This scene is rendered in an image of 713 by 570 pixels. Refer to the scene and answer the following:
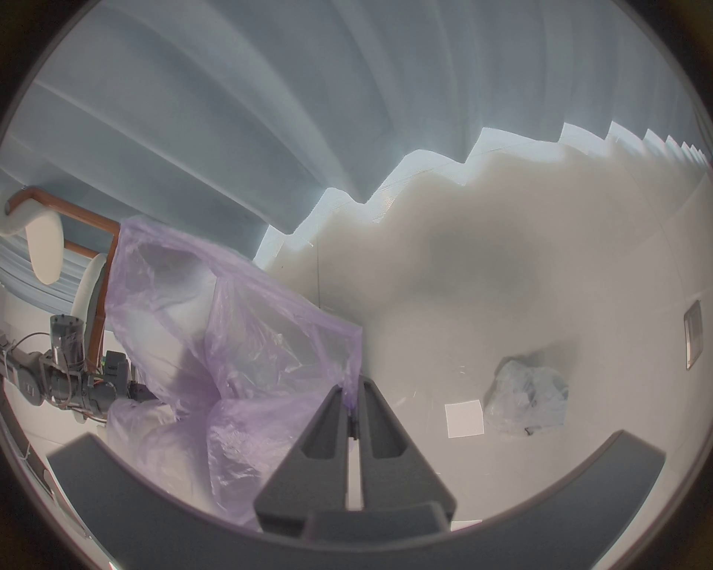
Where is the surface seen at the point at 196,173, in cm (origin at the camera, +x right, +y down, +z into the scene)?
(-29.0, -20.4, 25.6)

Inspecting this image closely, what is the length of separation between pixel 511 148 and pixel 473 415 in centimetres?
53.1

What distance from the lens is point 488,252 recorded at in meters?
0.284

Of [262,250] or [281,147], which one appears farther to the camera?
[262,250]

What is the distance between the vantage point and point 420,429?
10.06 inches

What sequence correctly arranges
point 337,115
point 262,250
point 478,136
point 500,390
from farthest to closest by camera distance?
point 262,250
point 478,136
point 337,115
point 500,390

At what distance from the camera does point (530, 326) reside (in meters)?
0.223

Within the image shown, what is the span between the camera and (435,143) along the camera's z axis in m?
0.320

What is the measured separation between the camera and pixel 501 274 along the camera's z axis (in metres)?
0.264

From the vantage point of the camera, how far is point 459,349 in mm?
267

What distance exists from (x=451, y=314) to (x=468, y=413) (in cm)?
15.8

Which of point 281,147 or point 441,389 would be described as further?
point 281,147

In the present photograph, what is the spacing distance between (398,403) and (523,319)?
23.7cm

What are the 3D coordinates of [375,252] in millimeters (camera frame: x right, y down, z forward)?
(40, -68, 392)

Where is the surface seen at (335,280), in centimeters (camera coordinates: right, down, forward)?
(-4.4, -1.1, 42.0)

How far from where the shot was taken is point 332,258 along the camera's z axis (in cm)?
44.3

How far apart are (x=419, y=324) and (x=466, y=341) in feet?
0.264

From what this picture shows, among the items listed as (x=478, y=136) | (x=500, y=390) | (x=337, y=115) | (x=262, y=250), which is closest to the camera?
(x=500, y=390)

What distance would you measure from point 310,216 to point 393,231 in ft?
0.760

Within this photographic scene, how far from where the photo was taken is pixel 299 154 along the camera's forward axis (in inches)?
13.35

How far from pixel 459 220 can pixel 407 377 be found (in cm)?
29.4

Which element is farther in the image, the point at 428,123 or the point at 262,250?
the point at 262,250

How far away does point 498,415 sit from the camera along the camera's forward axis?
0.615 ft
